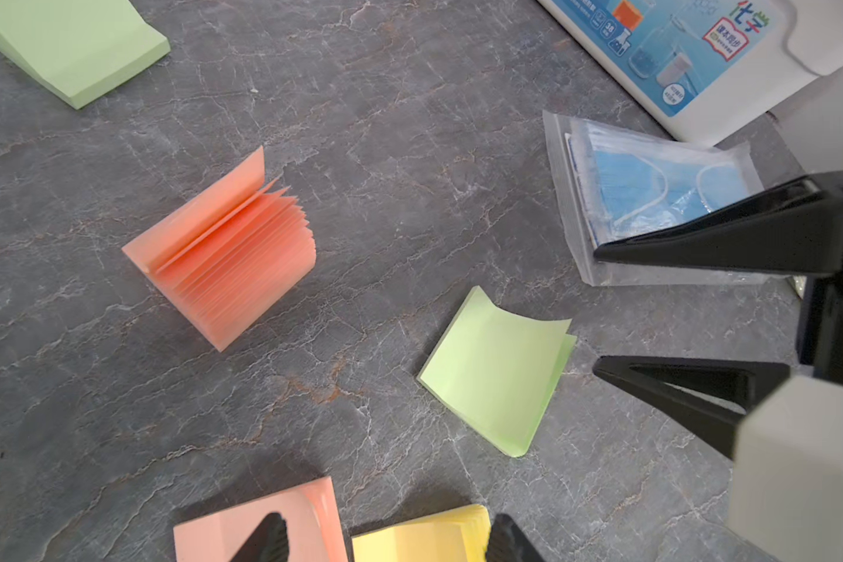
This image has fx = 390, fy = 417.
Edge to edge, the green page at 491,371 spans 3.0 inches.
